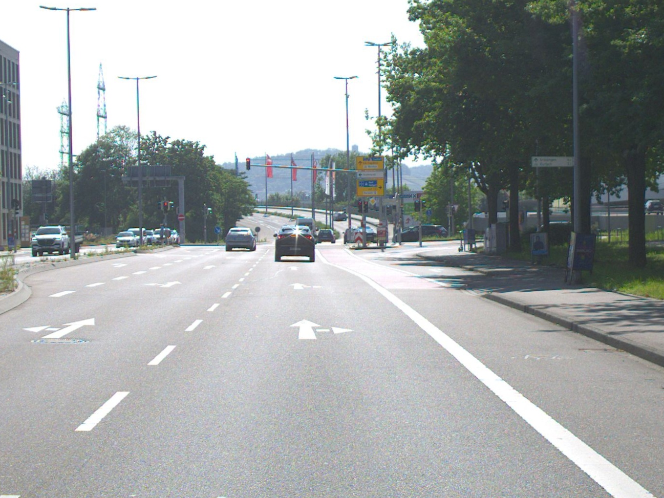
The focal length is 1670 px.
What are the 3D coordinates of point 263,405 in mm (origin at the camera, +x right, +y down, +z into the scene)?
(-593, 1347, 14527)

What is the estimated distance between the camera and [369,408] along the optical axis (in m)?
14.3

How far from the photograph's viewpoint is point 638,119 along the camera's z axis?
4528 centimetres

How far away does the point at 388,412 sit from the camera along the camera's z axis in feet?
46.3

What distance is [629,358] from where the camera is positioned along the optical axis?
19533mm

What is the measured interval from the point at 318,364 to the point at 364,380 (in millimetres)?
1956

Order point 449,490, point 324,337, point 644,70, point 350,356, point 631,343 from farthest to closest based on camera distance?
point 644,70 > point 324,337 > point 631,343 > point 350,356 > point 449,490

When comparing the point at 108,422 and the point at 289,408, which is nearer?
the point at 108,422

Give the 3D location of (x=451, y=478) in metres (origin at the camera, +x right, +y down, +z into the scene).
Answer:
(0.74, 1.41, 10.36)

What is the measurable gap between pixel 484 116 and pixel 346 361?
4156 centimetres

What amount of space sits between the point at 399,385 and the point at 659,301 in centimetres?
1442

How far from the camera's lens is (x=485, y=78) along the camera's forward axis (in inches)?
2018

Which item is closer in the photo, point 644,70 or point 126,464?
point 126,464

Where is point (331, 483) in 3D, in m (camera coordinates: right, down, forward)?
(-0.01, 1.40, 10.07)

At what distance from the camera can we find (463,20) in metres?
54.4

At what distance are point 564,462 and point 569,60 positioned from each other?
37045 millimetres

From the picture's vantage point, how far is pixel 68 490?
9795mm

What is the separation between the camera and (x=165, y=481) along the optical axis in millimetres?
10262

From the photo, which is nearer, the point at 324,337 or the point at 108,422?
the point at 108,422

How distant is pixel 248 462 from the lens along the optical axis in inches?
435

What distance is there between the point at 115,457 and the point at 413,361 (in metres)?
8.28

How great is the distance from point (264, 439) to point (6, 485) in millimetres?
2612

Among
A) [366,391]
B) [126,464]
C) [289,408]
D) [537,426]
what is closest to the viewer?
[126,464]
